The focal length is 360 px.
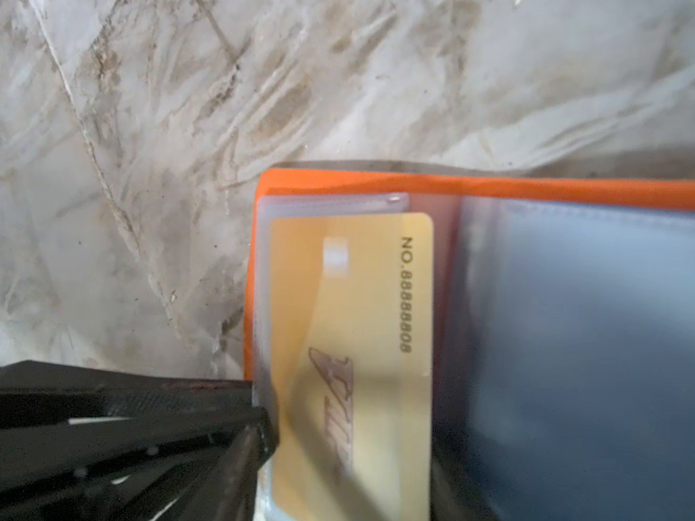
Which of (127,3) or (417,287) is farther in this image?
(127,3)

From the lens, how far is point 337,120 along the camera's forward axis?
0.11 meters

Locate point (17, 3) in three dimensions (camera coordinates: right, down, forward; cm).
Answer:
(-20.3, -14.8, 20.8)

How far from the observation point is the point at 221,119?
0.13 meters

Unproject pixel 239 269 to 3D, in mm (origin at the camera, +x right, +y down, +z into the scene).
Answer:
(-41, 3, 133)

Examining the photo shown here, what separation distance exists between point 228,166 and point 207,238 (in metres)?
0.03

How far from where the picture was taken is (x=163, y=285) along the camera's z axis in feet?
0.51

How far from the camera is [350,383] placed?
9.2 centimetres

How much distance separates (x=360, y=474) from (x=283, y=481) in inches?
1.35

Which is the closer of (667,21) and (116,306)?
(667,21)

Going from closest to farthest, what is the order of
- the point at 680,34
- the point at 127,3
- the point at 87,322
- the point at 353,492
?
1. the point at 680,34
2. the point at 353,492
3. the point at 127,3
4. the point at 87,322

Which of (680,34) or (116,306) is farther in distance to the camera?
(116,306)

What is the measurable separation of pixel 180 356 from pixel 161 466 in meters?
0.07

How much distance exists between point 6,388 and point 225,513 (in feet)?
0.26

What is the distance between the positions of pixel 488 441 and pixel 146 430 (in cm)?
8.5

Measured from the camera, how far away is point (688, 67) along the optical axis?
0.07m

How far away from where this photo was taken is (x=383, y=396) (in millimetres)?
86

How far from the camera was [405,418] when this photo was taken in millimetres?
83

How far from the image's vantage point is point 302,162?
0.12 metres

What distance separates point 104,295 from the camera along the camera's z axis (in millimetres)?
181

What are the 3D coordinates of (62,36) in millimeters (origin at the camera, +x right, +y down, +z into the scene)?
(-154, -114, 184)

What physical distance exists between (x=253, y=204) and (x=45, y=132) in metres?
0.17

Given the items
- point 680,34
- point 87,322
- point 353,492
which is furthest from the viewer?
point 87,322
